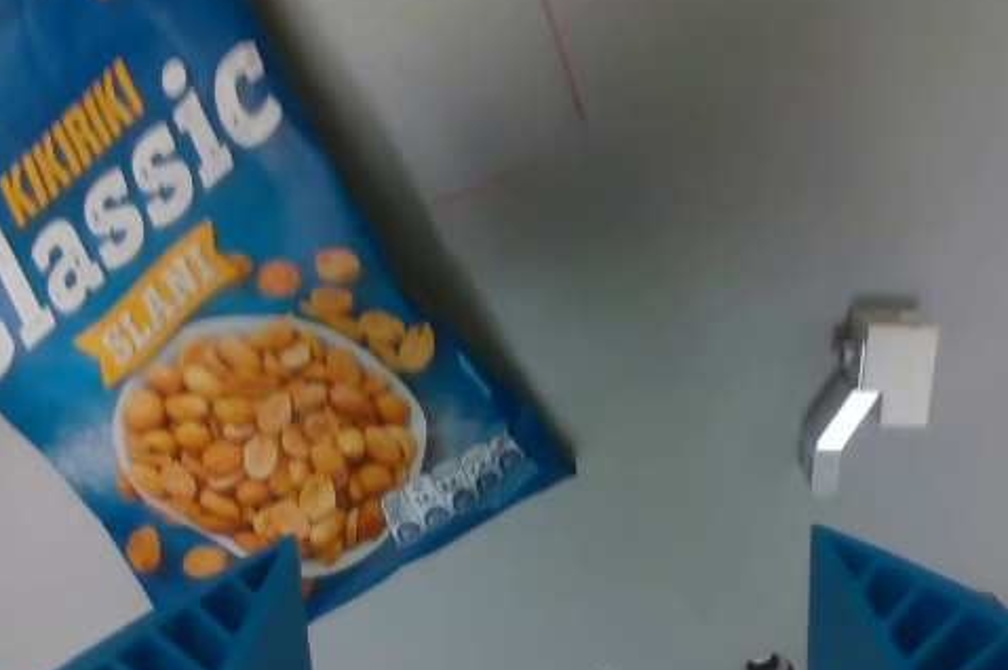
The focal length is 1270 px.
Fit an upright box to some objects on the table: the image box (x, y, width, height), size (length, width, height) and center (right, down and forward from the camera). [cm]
- small white metal bracket: [801, 306, 137, 189], [5.8, 2.9, 2.0], [10.8, 1.9, 37.6] cm

